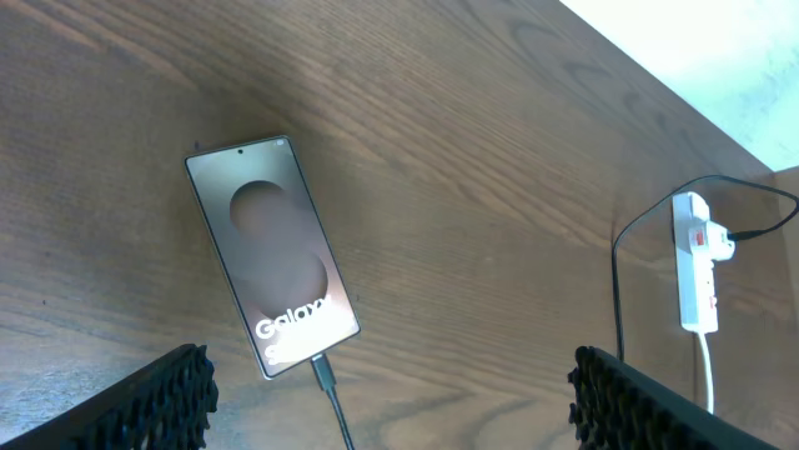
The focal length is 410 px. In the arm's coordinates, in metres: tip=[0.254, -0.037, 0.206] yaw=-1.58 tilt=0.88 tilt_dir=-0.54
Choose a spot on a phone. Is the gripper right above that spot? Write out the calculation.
Phone: pixel (247, 180)
Spot straight below the gripper: (234, 345)
Offset right in the picture ≈ -0.005 m (measured in the arm's xy plane; from this camera angle, the point appears right of the landing spot)
Offset up in the picture ≈ 0.113 m
Picture right, in the arm's axes = (cos(yaw), sin(yaw)) = (cos(-1.58), sin(-1.58)) = (-0.009, -1.000)
Picture up, in the arm's axes = (-sin(yaw), cos(yaw)) = (1.000, -0.009)
Move = offset right × picture right + offset up × picture up = -0.005 × (-0.009, -1.000) + 0.113 × (1.000, -0.009) = (0.113, 0.004) m
Target = tip + move = (0.254, -0.037) + (0.113, 0.004) = (0.367, -0.033) m
Distance to move = √(0.113² + 0.004²) = 0.113 m
Lined up (within 0.02 m)? 0.113 ≥ 0.02, so no
